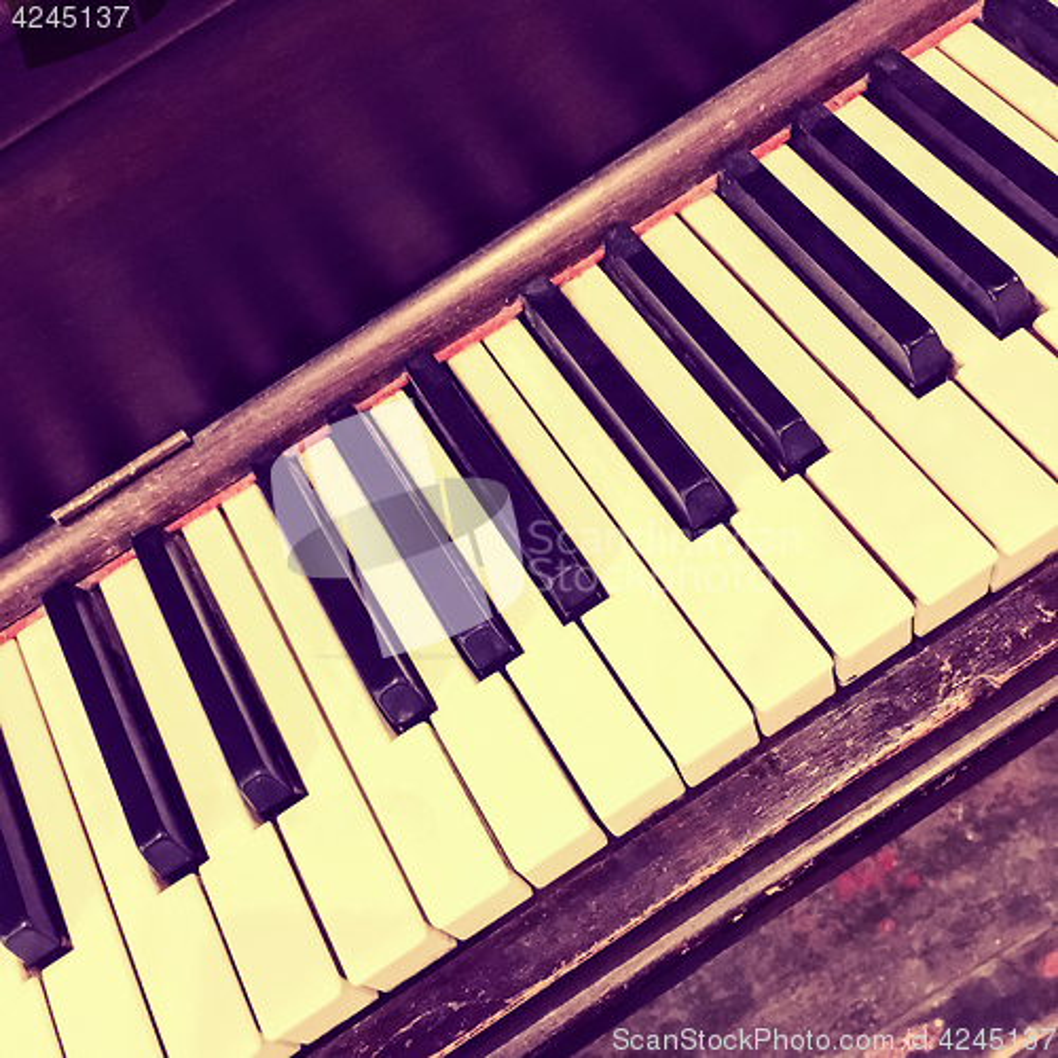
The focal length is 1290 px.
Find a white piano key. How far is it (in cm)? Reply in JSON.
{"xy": [335, 794], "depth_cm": 37.0}
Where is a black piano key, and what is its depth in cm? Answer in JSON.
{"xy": [125, 733], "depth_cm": 38.5}
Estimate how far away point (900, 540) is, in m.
0.36
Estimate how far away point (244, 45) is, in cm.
32.5
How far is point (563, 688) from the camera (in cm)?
36.5
